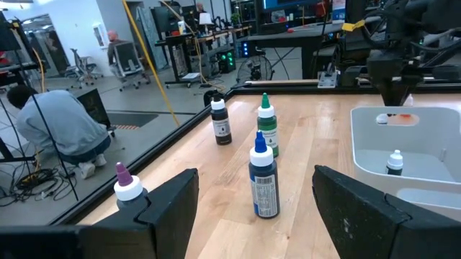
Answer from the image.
**Question:** Could you tell me the width of the blue bottle located at (263, 165)?
**Answer:** 3.3 centimeters

**Question:** distance the purple-tipped bottle located at (130, 191) and the blue bottle located at (263, 165)
**Answer:** 15.0 centimeters

